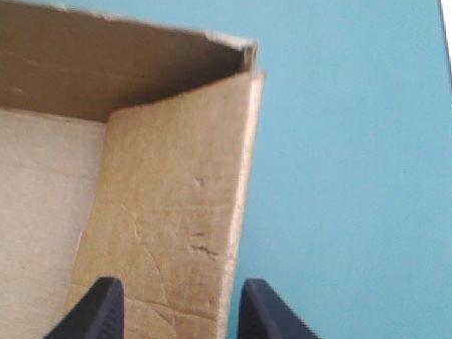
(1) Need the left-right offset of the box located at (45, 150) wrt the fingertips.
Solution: Left by 77 mm
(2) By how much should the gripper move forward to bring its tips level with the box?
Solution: 174 mm
